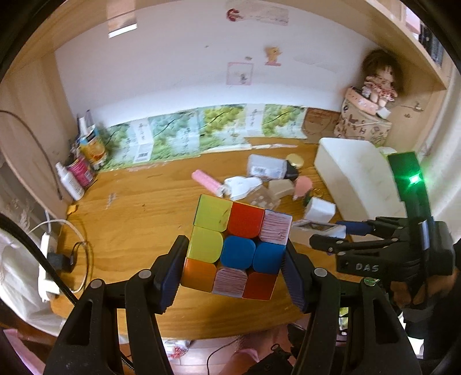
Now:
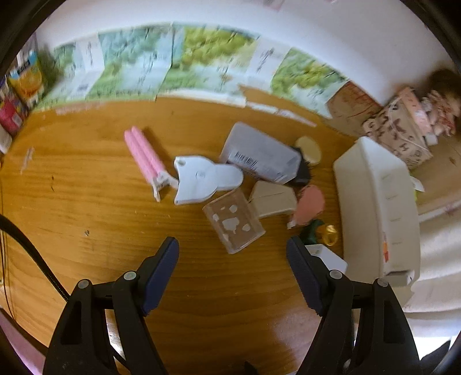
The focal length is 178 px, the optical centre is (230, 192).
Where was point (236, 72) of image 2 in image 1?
[239, 130]
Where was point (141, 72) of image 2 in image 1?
[183, 141]
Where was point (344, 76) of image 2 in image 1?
[303, 106]
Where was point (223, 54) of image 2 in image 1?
[229, 121]
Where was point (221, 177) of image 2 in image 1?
[250, 183]
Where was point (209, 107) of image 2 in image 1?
[232, 154]
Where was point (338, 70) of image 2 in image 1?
[298, 105]
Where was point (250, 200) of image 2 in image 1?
[268, 189]
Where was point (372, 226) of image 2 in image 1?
[343, 181]
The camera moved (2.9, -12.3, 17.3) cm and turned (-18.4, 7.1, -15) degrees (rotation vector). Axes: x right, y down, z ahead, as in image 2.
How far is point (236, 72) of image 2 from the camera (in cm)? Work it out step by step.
Match in image 1: (239, 130)
Lens distortion: too large to triangulate
Estimated depth ≈ 29.6 cm
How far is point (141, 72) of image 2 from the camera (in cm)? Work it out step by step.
Match in image 1: (183, 141)
Lens distortion: too large to triangulate
Estimated depth ≈ 24.9 cm
